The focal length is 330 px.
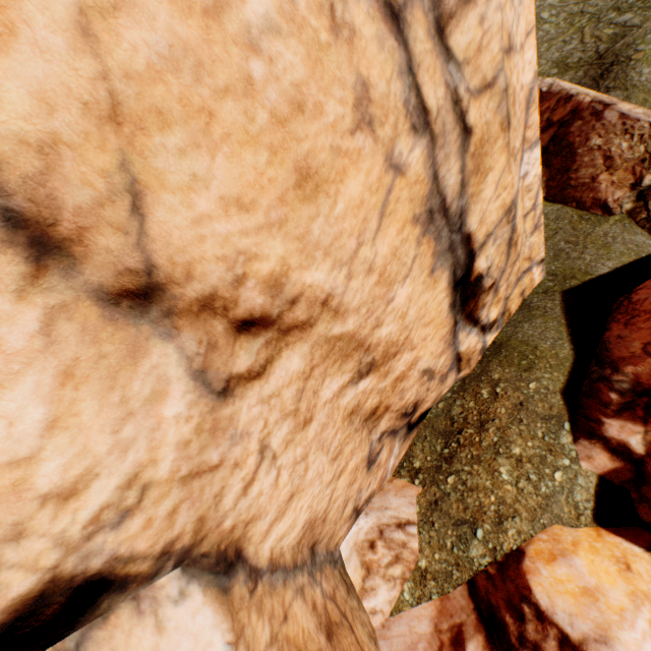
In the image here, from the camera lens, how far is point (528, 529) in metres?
6.64

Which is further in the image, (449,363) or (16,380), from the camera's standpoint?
(449,363)

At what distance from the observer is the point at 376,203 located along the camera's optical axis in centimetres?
396

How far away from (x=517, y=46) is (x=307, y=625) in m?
9.51

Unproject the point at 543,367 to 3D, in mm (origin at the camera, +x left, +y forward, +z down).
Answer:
(-5745, 8570, 1111)

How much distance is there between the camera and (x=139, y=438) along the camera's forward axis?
2.61 meters

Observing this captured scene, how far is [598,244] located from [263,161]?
12.1 metres

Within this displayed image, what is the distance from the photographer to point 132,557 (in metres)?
2.81

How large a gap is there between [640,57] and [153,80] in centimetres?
1959

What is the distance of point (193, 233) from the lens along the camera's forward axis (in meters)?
2.58

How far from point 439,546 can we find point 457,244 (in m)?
6.24

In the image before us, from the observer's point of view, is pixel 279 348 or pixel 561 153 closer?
pixel 279 348

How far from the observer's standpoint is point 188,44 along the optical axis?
216 cm

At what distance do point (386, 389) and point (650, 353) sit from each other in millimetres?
6004

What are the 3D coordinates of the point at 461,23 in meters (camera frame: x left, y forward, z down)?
(-1.71, 4.10, -3.80)

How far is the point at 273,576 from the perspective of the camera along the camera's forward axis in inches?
169

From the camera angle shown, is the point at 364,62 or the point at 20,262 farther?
the point at 364,62

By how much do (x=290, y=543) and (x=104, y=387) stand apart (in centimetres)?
414

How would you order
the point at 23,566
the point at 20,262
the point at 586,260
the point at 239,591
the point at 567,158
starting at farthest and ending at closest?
1. the point at 567,158
2. the point at 586,260
3. the point at 239,591
4. the point at 23,566
5. the point at 20,262

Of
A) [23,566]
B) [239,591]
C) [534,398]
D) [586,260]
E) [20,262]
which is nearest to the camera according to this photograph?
[20,262]

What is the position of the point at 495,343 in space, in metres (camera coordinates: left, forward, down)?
(-5.11, 9.77, 0.53)

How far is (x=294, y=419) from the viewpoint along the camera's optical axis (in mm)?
4246

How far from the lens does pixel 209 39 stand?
224 cm
